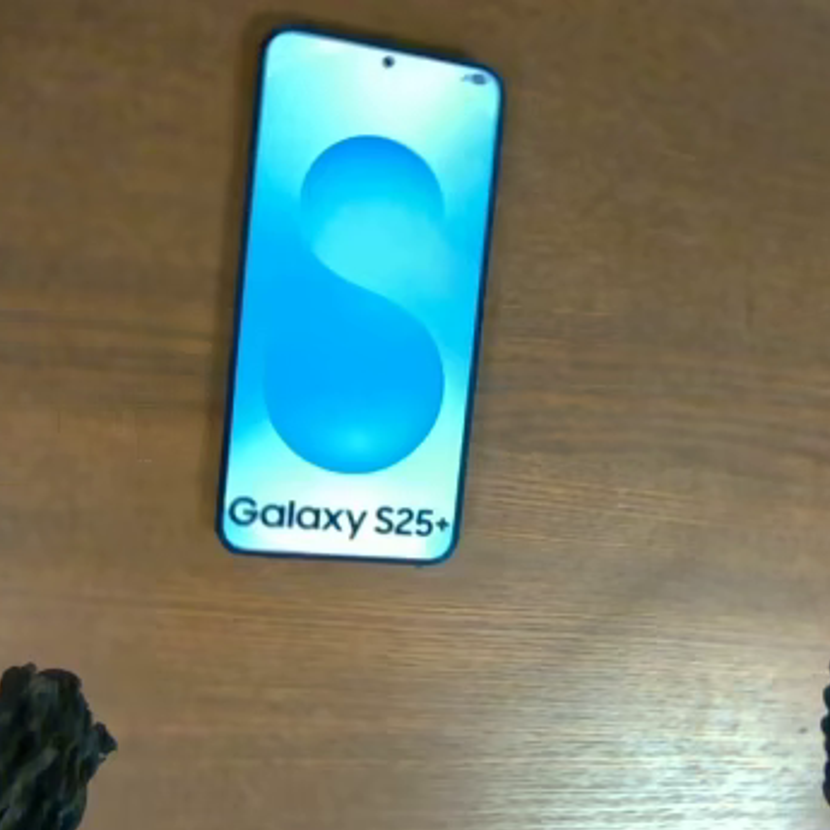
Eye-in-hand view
Edge to edge, the phone at 376,140 spans 8 cm.
The true length of the phone at 376,140, not its pixel size, is 16 cm.
